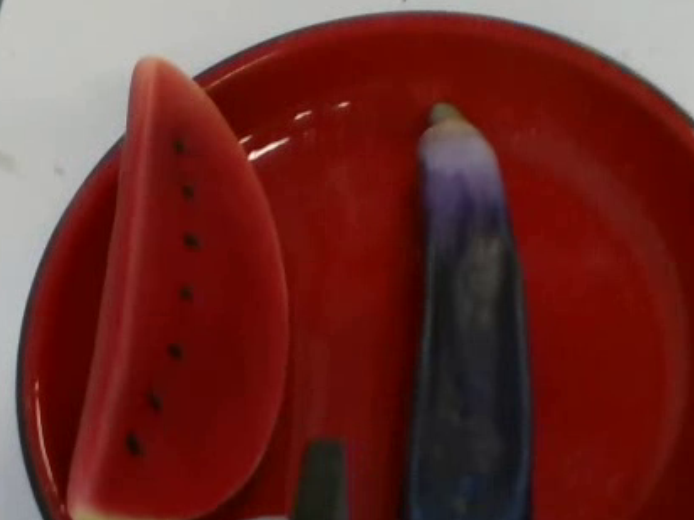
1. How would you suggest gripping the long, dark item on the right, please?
Gently, across its narrow width
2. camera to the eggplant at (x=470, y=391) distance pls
The camera is 297 millimetres from the eggplant at (x=470, y=391).
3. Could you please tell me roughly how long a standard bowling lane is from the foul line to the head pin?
About 18 metres (60 feet)
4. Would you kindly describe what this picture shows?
A red, dark-rimmed round dish on a white surface holds what look like a toy watermelon slice and a toy eggplant, with a dark gripper tip at the bottom edge.
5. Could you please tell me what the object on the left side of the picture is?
A toy watermelon slice
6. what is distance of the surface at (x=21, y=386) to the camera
327 millimetres or so.
